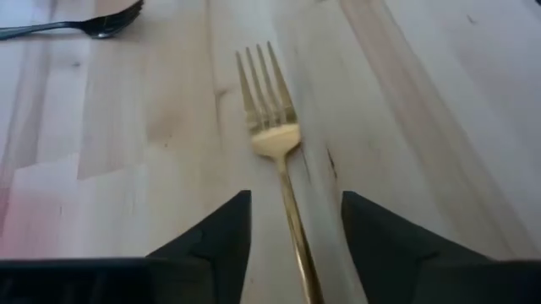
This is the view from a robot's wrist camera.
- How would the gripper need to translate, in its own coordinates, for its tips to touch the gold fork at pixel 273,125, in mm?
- 10 mm to the left, then 21 mm up, then 44 mm forward.
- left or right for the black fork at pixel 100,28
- Left.
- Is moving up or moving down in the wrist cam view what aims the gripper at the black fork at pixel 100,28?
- Up.
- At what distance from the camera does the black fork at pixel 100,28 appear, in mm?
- 200 mm.
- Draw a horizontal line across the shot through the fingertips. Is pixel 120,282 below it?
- Yes.
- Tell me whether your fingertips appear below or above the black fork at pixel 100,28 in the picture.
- Below.
